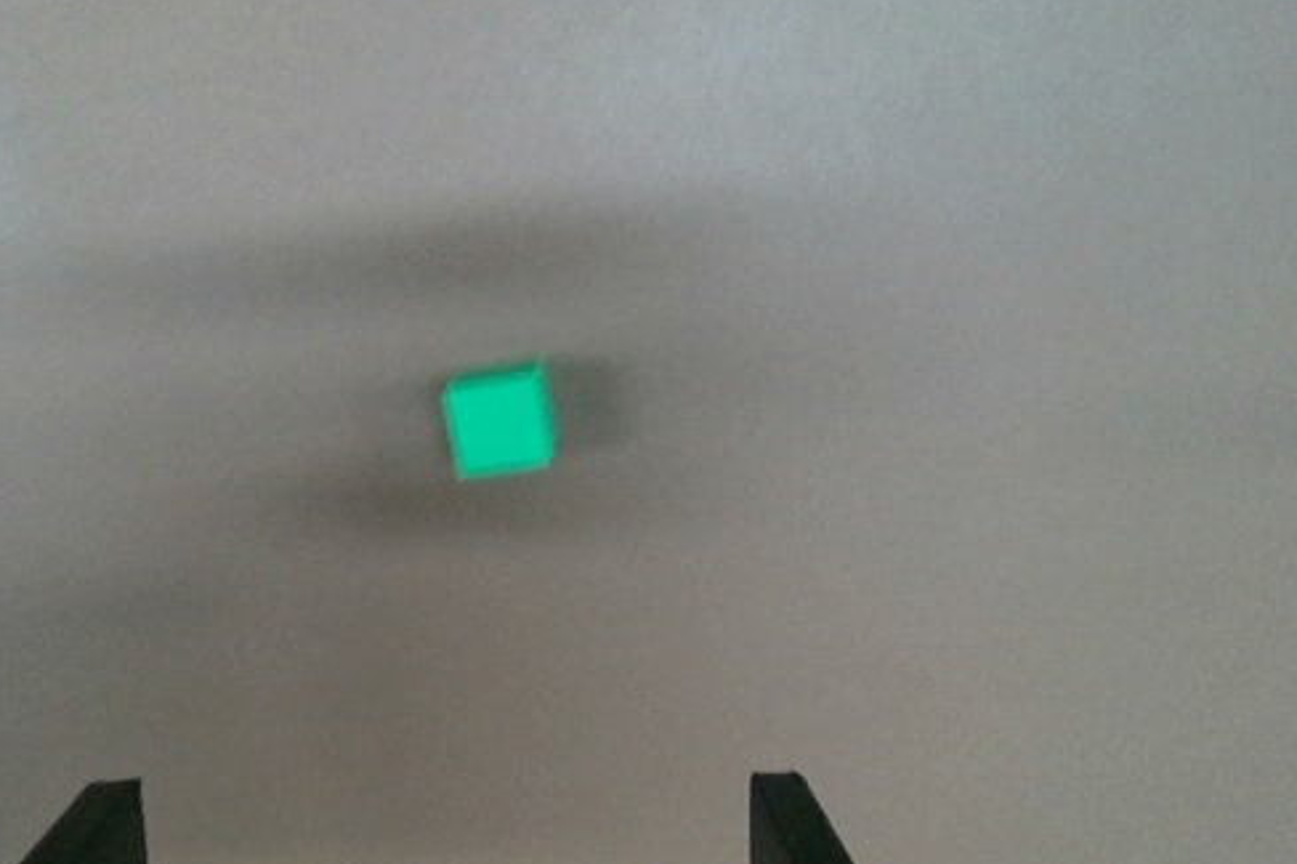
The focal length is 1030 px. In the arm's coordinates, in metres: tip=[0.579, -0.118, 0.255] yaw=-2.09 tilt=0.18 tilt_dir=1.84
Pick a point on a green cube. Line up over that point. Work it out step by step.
Green cube: at (500, 421)
Going straight down, the gripper lands at: (563, 413)
Offset right in the image ≈ -0.023 m
Offset up in the image ≈ 0.003 m
Image right, in the arm's axes = (cos(yaw), sin(yaw)) = (cos(-2.09), sin(-2.09)) = (-0.496, -0.868)
Image up, in the arm's axes = (-sin(yaw), cos(yaw)) = (0.868, -0.496)
Move = offset right · image right + offset up · image up = -0.023 · (-0.496, -0.868) + 0.003 · (0.868, -0.496) = (0.014, 0.018) m
Target = tip + move = (0.579, -0.118) + (0.014, 0.018) = (0.593, -0.100) m
Length of the move = √(0.014² + 0.018²) = 0.023 m
Lined up already (within 0.02 m)? 0.023 ≥ 0.02, so no
